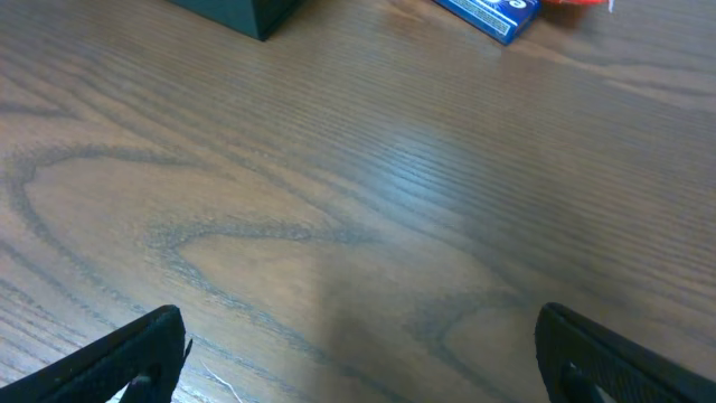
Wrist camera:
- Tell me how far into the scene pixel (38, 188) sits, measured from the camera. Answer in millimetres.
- Close to 194 mm.
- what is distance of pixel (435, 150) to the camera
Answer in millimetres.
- 222 mm or so.
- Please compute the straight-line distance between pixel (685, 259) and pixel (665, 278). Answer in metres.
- 0.019 m
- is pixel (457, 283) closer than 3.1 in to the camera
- No
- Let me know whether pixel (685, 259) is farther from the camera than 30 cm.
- No
